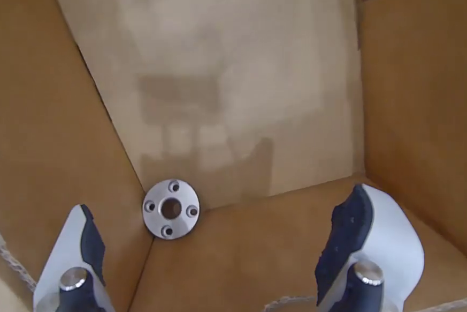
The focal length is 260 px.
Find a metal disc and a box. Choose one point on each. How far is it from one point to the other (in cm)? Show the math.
Metal disc: pixel (171, 202), depth ≈ 25.0 cm
Box: pixel (64, 65), depth ≈ 17.8 cm
Offset in the image plane ≈ 11.8 cm
Depth offset = 25.0 - 17.8 = 7.2 cm
Distance = √(offset in the image plane² + depth offset²) = √(11.8² + 7.2²) = 13.8 cm
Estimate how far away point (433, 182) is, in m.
0.151
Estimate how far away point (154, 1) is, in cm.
18.5
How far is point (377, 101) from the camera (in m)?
0.190
